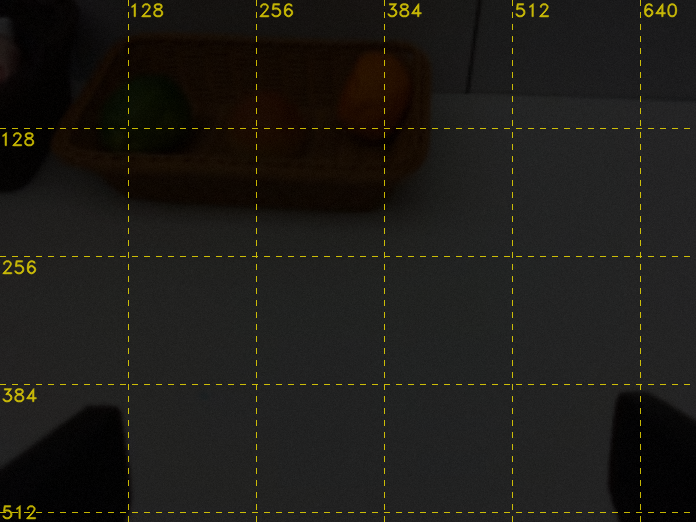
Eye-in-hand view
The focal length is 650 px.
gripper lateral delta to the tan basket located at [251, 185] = Left 7.9 cm.
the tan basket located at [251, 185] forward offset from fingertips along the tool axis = 41.1 cm.
